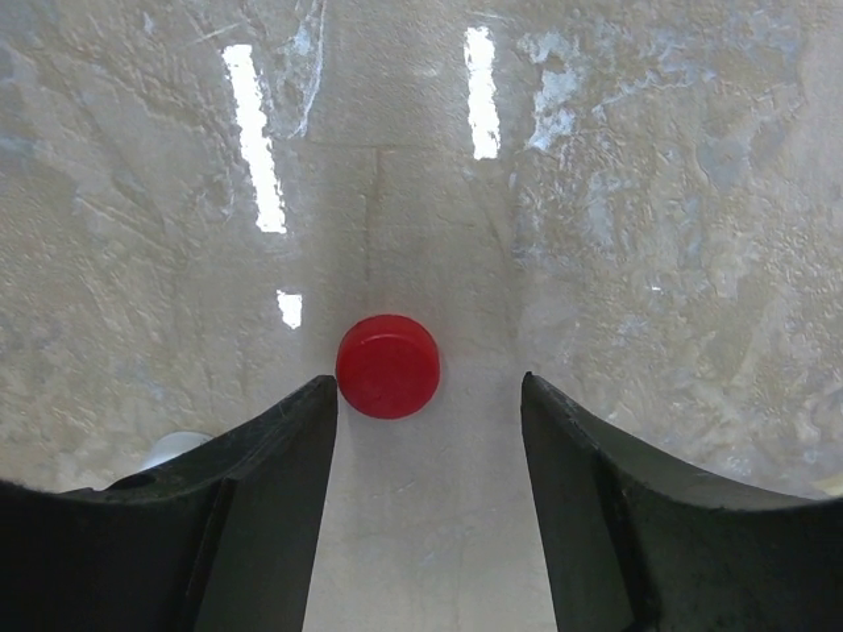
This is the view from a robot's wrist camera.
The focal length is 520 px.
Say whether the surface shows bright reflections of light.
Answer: Yes, it does.
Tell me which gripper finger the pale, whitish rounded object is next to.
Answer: It is next to the left gripper finger, which partly hides it.
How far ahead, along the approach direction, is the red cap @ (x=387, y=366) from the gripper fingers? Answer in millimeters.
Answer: Approximately 8 millimeters.
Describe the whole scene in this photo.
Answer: A small round red object, which looks like a bottle cap, sits on a glossy, mottled grey-brown surface with bright light reflections. Two dark gripper fingers reach in from the bottom corners. A whitish rounded object is partly hidden behind the left finger, and a bit of something pale yellow shows at the right edge.
